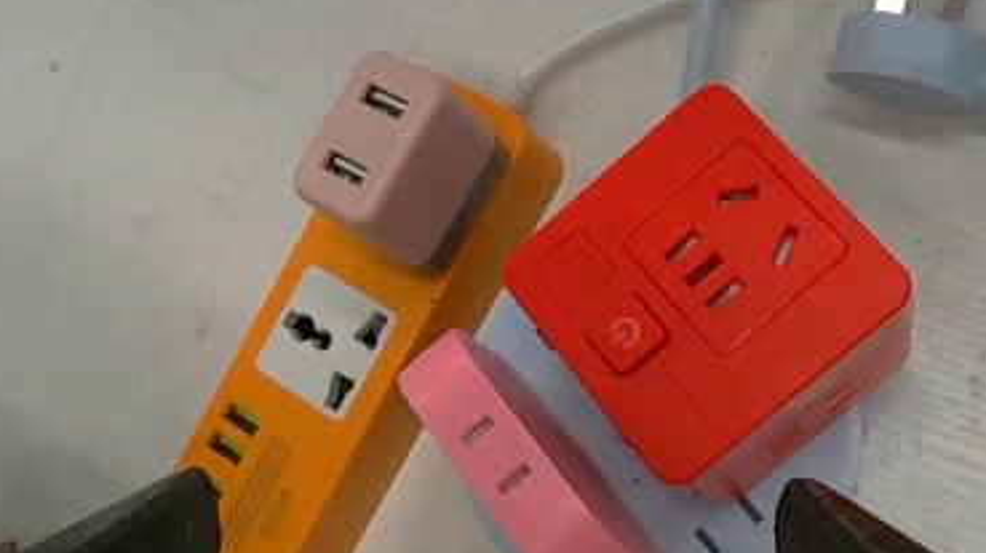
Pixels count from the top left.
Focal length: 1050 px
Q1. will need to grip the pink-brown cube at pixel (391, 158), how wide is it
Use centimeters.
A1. 4.6 cm.

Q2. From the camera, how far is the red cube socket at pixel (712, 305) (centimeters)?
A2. 19.8 cm.

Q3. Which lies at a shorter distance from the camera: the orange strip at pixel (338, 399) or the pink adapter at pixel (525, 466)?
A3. The pink adapter.

